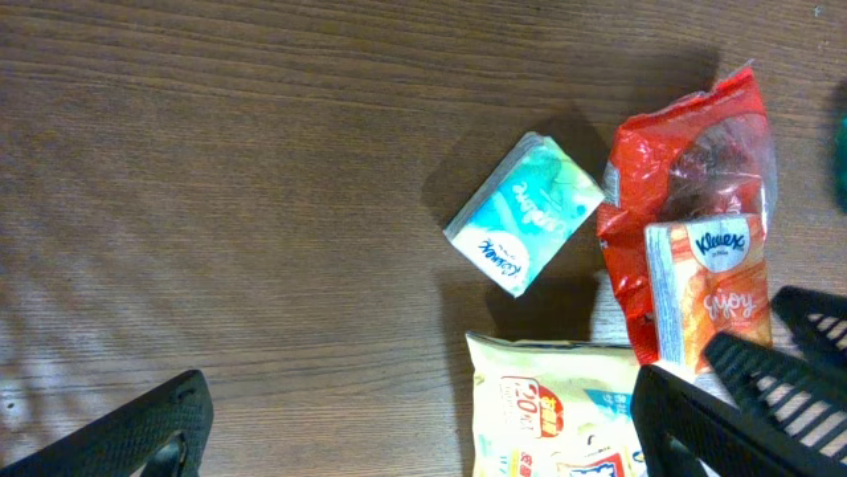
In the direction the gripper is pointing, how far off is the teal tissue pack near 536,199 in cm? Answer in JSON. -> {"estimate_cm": 14.2}
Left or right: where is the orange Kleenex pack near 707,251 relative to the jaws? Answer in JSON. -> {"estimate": "right"}
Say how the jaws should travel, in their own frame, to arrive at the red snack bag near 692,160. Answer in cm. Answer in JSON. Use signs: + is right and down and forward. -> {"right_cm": 13.6, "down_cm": -1.3, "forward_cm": 14.0}
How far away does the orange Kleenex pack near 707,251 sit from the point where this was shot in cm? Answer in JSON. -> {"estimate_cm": 20.6}
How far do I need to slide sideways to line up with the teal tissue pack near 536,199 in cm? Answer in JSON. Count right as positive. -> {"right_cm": 5.9}
